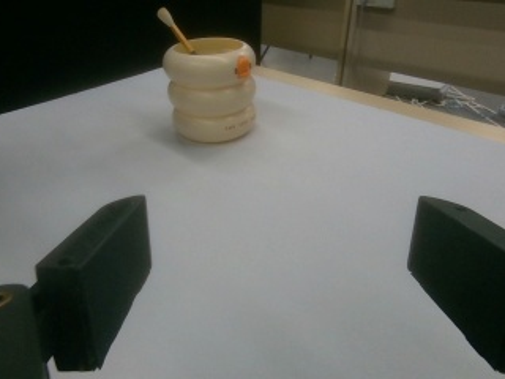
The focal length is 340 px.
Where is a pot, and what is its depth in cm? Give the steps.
Location: (212, 89)
Opposite edges: (169, 90), (254, 90)
Apparent size = 254 − 169 = 85 px
Physical size ≈ 9.5 cm
Depth = focal length × physical size / apparent size = 340 × 9.5 / 85 = 38.0 cm
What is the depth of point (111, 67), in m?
0.933
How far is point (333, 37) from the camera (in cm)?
165.6
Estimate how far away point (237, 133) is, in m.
0.397
